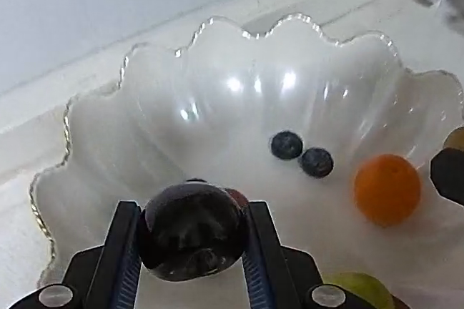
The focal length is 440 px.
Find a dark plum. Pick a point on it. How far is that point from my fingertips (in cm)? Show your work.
Where the fingertips would meet: at (190, 216), depth: about 13.1 cm
Dark plum: at (191, 233), depth: about 10.6 cm
Forward = object depth - fingertip depth = 10.6 - 13.1 = -2.5 cm
Right of the fingertips: about 0.0 cm
Down from the fingertips: about -0.2 cm
Distance = sqrt(forward^2 + right^2 + down^2) = sqrt((-2.5)^2 + 0.0^2 + (-0.2)^2) = 2.5 cm
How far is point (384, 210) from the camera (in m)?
0.249
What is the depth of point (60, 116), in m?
0.315
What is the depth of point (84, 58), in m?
0.315
